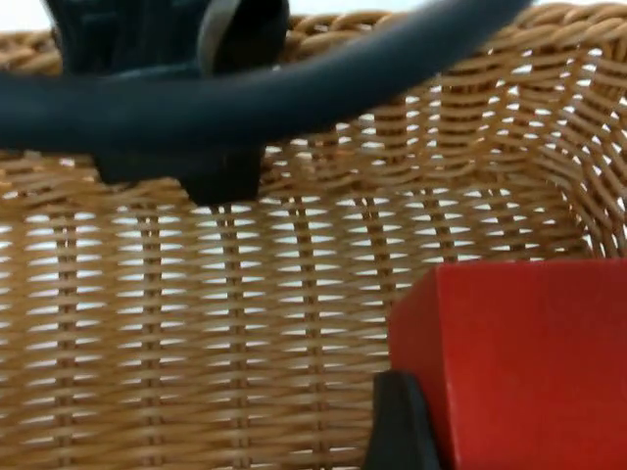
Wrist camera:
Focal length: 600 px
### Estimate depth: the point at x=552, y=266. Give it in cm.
10.2

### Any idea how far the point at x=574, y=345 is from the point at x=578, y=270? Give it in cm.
1.3

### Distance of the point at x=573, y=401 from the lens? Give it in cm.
9.6

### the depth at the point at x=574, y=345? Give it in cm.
9.8

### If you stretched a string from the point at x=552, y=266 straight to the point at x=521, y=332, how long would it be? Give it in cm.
1.3

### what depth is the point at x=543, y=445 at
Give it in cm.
9.4

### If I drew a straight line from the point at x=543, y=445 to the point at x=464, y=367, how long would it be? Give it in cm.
1.6

